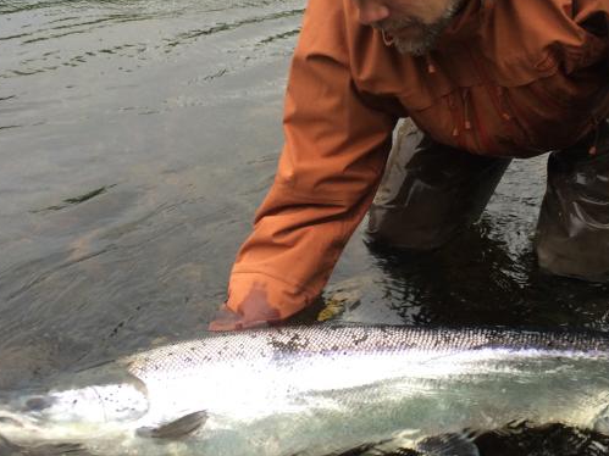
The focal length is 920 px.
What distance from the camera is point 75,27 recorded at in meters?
8.69

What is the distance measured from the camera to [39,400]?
3429mm

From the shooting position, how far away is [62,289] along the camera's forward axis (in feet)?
15.4

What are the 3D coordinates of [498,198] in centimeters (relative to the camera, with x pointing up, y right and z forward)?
(19, 124, 580)

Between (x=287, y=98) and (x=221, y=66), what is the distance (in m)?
4.32

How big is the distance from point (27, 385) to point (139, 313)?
101 centimetres

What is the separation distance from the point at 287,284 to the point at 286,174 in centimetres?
45

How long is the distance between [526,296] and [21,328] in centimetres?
251

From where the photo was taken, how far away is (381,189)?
16.7ft

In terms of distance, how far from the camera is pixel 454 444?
352cm

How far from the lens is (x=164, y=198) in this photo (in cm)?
566

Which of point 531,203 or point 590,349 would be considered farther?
point 531,203

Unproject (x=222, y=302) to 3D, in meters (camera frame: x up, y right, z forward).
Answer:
(-0.37, -0.41, 4.61)

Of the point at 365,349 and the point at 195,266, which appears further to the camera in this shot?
the point at 195,266

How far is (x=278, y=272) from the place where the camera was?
3.73 metres

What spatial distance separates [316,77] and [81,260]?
1.96 metres

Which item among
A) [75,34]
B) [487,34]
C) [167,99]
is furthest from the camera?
[75,34]

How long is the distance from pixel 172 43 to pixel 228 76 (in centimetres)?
102

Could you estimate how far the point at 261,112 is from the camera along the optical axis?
23.0ft

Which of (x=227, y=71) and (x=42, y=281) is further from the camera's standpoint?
(x=227, y=71)

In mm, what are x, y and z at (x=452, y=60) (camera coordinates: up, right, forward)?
(655, 577, 3519)

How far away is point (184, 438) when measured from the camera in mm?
3349

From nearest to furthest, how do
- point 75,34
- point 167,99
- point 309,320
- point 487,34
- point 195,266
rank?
point 487,34 < point 309,320 < point 195,266 < point 167,99 < point 75,34
